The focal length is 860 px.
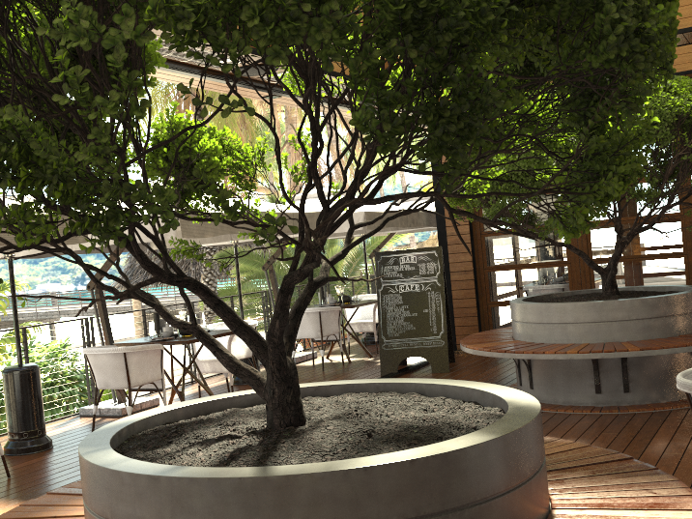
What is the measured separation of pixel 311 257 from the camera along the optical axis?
8.61ft

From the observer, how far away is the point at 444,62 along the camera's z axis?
176cm

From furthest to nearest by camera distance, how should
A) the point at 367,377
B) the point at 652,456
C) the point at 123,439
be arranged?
the point at 367,377 → the point at 652,456 → the point at 123,439

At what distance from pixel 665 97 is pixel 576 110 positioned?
3731mm

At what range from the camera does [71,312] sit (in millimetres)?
44541

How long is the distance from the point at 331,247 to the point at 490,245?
23.3 ft

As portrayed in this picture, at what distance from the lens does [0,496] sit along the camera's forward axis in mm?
5644

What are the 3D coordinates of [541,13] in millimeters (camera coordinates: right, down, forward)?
(510, -644, 2279)

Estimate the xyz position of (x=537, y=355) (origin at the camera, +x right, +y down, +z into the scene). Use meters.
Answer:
(1.47, 0.74, 6.68)

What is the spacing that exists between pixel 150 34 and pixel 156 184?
0.31m

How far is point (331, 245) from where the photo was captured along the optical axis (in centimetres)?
1782

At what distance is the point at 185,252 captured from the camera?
385cm

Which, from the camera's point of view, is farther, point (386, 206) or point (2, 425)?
point (2, 425)

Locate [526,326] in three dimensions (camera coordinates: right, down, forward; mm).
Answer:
(1524, 567, 7370)

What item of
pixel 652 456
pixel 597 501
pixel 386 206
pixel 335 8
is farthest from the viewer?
pixel 386 206

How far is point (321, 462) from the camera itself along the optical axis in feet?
7.80

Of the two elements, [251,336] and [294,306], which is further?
[294,306]

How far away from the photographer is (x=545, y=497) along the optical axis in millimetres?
2788

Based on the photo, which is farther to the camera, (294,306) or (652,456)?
(652,456)

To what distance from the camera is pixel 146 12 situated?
161 centimetres

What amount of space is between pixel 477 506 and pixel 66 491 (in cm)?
193

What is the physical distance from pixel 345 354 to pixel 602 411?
4834 millimetres

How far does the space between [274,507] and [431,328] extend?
747 cm
